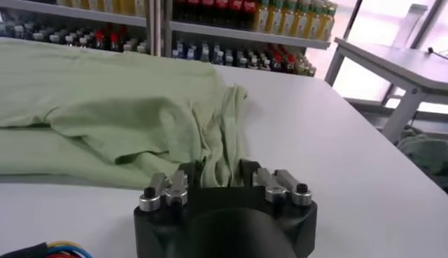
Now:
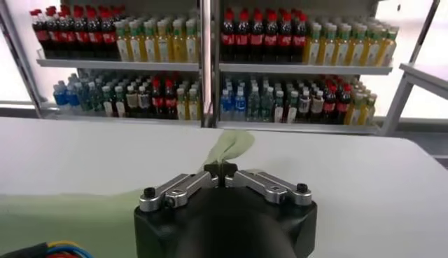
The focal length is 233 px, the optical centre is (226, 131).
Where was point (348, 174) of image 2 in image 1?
[263, 95]
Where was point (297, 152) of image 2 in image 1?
[223, 78]
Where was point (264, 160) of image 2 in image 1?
[190, 80]
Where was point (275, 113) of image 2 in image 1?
hidden
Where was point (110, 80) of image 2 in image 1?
[44, 29]
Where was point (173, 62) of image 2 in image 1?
[119, 13]
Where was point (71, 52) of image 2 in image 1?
out of view
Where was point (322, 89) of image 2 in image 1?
[269, 59]
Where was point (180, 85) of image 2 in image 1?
[127, 42]
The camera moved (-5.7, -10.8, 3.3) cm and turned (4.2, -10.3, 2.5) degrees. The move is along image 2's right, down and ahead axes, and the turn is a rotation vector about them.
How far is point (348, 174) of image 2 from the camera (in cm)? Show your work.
Same point in image 1: (263, 95)
Lens distortion: small
Corrected for the turn = (263, 95) rotated by (-4.2, 10.3, -2.5) degrees = (306, 109)
Disparity in y = 109 - 174 = -65 px
Pixels from centre = 109 - 131 = -22 px
Depth = (focal length * move down - pixels from centre * move ahead) / disparity = (233 * (-10.8) - (-22) * 3.3) / (-65) = (-2516.4 - (-72.6)) / (-65) = -2443.8 / (-65) = 37.6 cm
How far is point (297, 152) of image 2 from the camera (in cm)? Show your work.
Same point in image 1: (223, 78)
Lens distortion: small
Corrected for the turn = (223, 78) rotated by (-4.2, 10.3, -2.5) degrees = (263, 94)
Disparity in y = 94 - 152 = -58 px
Pixels from centre = 94 - 131 = -37 px
Depth = (focal length * move down - pixels from centre * move ahead) / disparity = (233 * (-10.8) - (-37) * 3.3) / (-58) = (-2516.4 - (-122.1)) / (-58) = -2394.3 / (-58) = 41.3 cm
